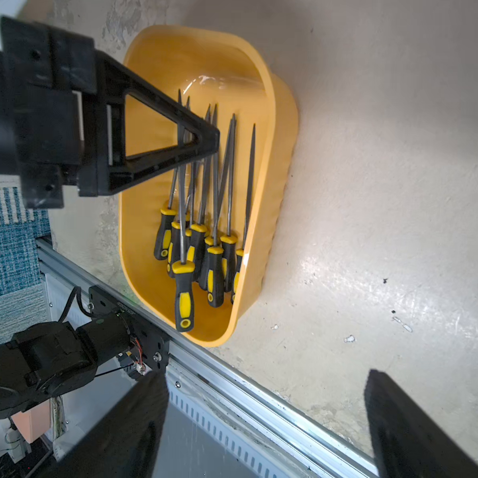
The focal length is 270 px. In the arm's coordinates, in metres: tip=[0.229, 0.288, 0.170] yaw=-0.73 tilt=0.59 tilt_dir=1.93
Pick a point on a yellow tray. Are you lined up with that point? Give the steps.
Yellow tray: at (199, 62)
Where the gripper would land: (363, 266)
Gap right in the picture: about -0.161 m
Gap up in the picture: about 0.171 m
Picture right, in the arm's axes = (cos(yaw), sin(yaw)) = (cos(-0.73), sin(-0.73)) = (0.745, -0.667)
Picture up, in the arm's axes = (-sin(yaw), cos(yaw)) = (0.667, 0.745)
Move = gap right * picture right + gap up * picture up = -0.161 * (0.745, -0.667) + 0.171 * (0.667, 0.745) = (-0.006, 0.235) m
Target = tip + move = (0.229, 0.288) + (-0.006, 0.235) = (0.223, 0.523) m
Distance to move = sqrt((-0.006)^2 + 0.235^2) = 0.235 m
Lined up (within 0.02 m)? 0.235 >= 0.02, so no
